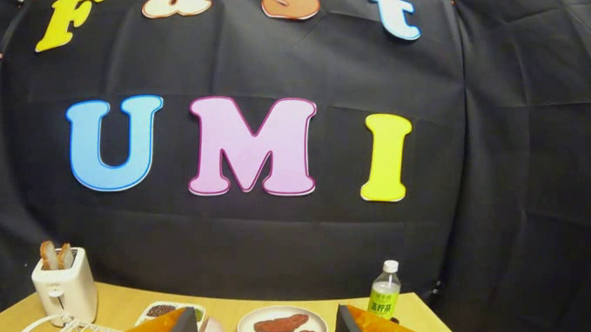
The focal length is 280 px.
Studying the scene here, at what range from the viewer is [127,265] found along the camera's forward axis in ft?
2.332

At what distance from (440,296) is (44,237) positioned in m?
1.513

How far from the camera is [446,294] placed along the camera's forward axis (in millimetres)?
917

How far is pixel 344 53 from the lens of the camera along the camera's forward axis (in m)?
0.848

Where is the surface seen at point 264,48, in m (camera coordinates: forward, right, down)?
(0.799, -0.087, -0.415)

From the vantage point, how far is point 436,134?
0.913m

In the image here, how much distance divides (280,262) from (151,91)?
70.1cm

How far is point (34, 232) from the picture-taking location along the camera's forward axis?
0.635m

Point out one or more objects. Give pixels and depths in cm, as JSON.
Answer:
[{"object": "white toaster", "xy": [65, 288], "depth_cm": 39.8}, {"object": "green-labelled bottle", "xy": [384, 290], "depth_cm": 50.9}]

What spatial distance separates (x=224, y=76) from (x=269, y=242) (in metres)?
0.571

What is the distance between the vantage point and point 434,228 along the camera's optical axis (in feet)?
3.004

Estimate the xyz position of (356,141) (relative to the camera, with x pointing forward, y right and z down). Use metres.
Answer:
(0.851, 0.185, -0.088)

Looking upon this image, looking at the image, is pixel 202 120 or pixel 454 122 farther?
pixel 454 122

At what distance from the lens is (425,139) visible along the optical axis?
0.903 metres

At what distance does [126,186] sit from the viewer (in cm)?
71.5

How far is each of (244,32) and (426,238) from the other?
3.256 feet

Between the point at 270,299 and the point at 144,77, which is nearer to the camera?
the point at 144,77
